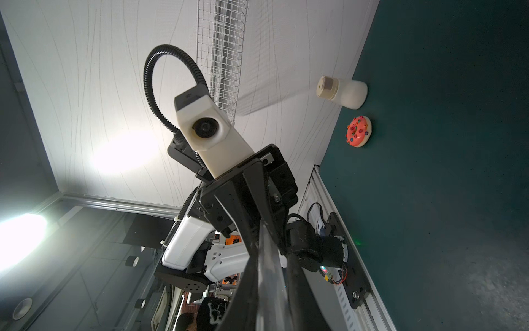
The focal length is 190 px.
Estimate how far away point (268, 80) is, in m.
0.542
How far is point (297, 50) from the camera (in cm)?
51.2
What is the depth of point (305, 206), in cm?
69.4
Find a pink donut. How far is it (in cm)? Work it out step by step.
Position in the image: (358, 131)
Edge pixels: (347, 129), (371, 133)
Span in pixels = sqrt((371 - 347)^2 + (133 - 129)^2) = 24 px
Actual span ≈ 5.7 cm
Depth = focal length * actual span / span in pixels = 190 * 5.7 / 24 = 45.1 cm
